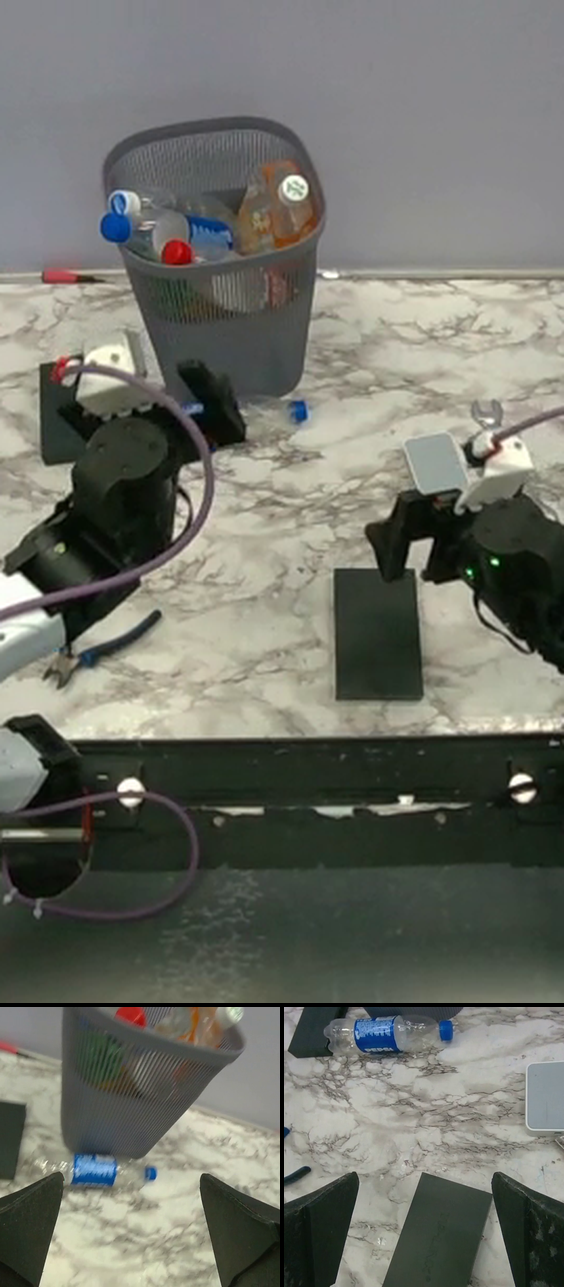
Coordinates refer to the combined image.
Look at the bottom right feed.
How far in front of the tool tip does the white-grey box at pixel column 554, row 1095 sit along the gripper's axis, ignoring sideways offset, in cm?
16.4 centimeters

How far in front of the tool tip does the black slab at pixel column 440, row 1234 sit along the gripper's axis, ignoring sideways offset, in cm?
2.1 centimeters

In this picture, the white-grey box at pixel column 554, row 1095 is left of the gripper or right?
right

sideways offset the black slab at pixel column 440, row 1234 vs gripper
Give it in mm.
right by 16 millimeters

